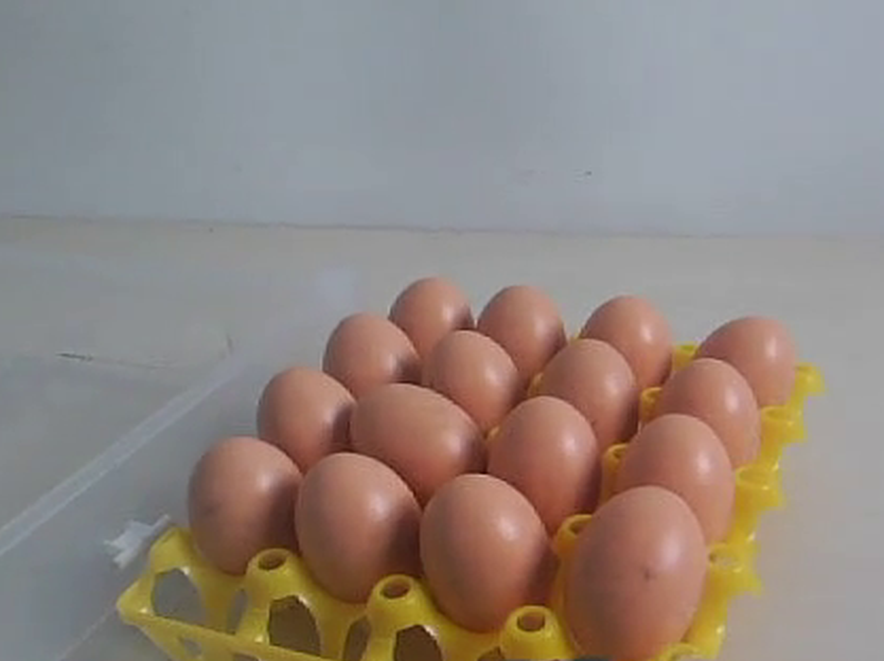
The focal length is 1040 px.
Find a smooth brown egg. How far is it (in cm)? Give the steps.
Position in the image: (367, 352)
Opposite edges: (322, 365), (410, 341)
Apparent size = √((410 − 322)² + (365 − 341)²) = 91 px
Physical size ≈ 3.9 cm
Distance = focal length × physical size / apparent size = 1040 × 3.9 / 91 = 44.6 cm
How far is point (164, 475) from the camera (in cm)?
39.7
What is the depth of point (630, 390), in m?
0.415
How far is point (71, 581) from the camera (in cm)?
36.5
